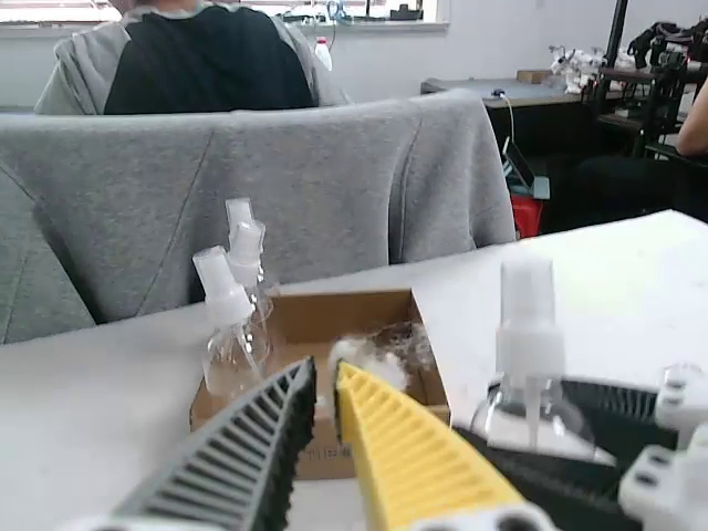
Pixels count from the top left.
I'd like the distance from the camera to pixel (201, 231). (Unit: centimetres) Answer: 48.1
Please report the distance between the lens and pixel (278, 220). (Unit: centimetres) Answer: 49.5
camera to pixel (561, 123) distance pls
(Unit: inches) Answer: 86.0
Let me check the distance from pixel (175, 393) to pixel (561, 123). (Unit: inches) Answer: 86.0
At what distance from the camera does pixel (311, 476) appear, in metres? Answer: 0.348
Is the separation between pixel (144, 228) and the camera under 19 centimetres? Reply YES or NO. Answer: NO
